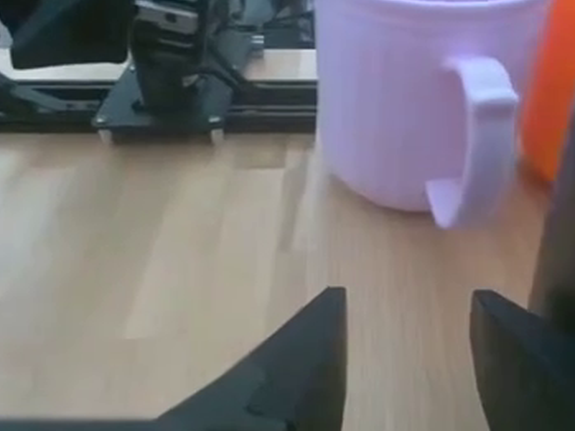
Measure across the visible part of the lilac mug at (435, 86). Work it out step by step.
True span ≈ 7.4 cm
Opposite edges: (318, 86), (526, 86)
Span in the image = 526 − 318 = 208 px
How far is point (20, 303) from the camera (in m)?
0.368
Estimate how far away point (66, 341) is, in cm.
34.6
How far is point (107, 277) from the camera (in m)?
0.387
